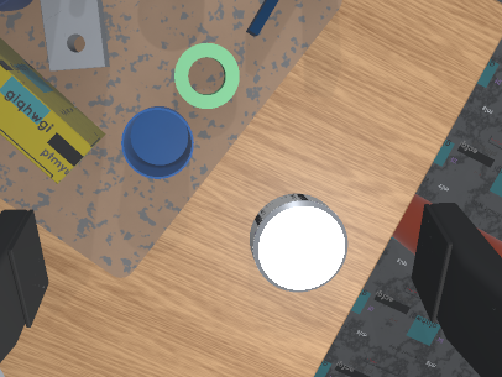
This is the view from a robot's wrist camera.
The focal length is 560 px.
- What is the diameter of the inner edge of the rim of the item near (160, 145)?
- 2.2 inches.
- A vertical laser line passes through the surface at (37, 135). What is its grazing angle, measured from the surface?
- 90°.
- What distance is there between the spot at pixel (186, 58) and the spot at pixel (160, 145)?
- 3.2 inches.
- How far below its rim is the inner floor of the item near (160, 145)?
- 1.7 inches.
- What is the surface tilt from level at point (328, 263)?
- 0°.
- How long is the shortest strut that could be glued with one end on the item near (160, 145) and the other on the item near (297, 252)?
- 3.3 inches.
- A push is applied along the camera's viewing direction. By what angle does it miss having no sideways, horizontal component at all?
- 15°.
